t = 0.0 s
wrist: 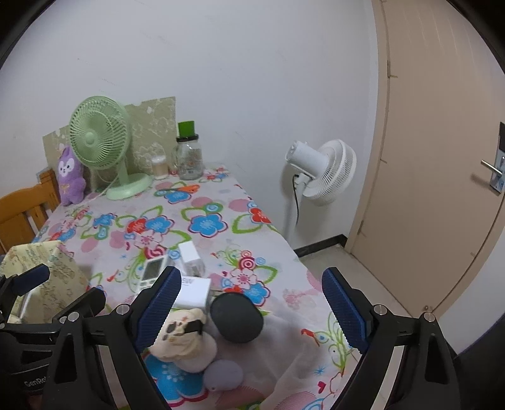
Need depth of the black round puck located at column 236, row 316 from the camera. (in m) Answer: 0.204 m
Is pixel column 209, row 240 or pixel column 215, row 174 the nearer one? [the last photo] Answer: pixel column 209, row 240
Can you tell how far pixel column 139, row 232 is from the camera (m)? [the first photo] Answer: 0.361 m
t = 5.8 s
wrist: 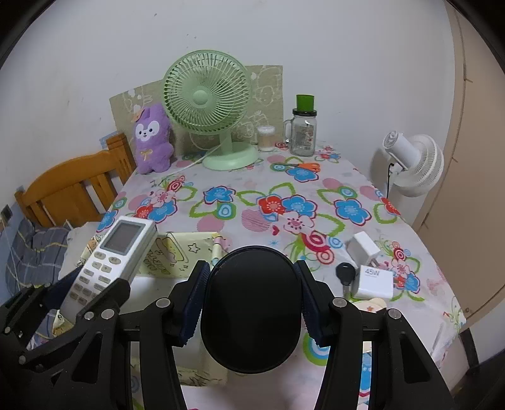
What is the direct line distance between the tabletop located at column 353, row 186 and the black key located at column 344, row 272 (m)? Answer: 0.253 m
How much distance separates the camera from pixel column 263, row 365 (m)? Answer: 0.079 m
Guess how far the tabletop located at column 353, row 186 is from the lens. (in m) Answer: 0.422 m
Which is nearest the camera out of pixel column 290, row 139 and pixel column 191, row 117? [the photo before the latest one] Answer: pixel column 191, row 117
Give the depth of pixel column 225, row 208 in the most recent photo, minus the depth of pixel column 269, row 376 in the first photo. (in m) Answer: 0.232 m
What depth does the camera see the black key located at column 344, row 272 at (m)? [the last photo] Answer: 0.254 m
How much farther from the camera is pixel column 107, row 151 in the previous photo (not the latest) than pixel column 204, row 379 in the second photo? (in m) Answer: 0.287 m
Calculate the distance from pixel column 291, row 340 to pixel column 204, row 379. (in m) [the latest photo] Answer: 0.074 m
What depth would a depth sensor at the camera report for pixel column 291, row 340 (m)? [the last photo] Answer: 0.085 m
